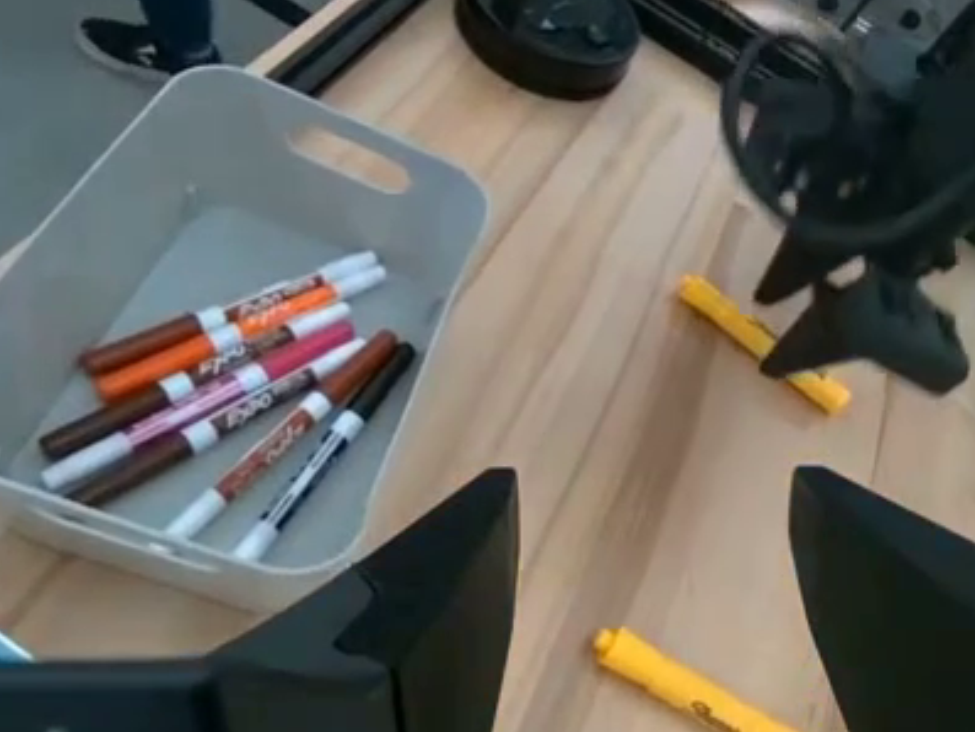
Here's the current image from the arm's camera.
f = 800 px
Prompt: Determine whether the grey bin at (x=165, y=364) is positioned to the right of the gripper in the frame. Write 1 for yes and 0 for no.
Response: 0

Prompt: how far forward along the gripper's axis is the grey bin at (x=165, y=364) relative to the finger tips
[centimeters]
Response: 21.0 cm

